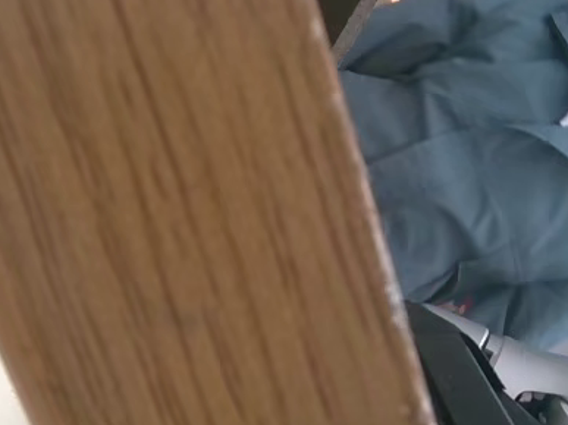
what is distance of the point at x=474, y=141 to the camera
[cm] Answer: Roughly 84.0 cm.
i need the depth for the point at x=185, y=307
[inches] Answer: Depth: 2.1 in.
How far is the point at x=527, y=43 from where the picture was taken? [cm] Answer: I'd say 87.6 cm.
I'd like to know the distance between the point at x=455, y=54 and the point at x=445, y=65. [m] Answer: Around 0.025 m, point to point.
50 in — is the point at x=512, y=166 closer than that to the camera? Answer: Yes.
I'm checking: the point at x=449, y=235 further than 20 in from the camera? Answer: Yes.
